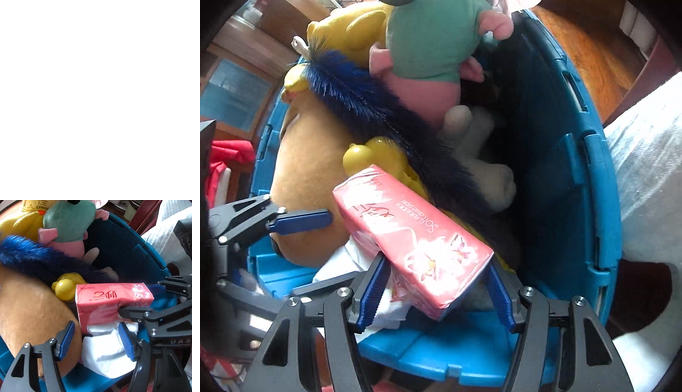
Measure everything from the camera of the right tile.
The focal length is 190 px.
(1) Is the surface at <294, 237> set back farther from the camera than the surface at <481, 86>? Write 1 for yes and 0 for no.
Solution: 0
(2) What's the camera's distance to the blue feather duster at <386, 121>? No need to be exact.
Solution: ~16 cm
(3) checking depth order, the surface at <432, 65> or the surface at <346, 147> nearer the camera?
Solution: the surface at <432, 65>
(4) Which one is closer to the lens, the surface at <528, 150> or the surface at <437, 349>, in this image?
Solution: the surface at <437, 349>
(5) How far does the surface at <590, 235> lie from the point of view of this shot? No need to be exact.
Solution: ~7 cm
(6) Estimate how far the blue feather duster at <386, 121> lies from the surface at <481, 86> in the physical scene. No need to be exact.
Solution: ~11 cm
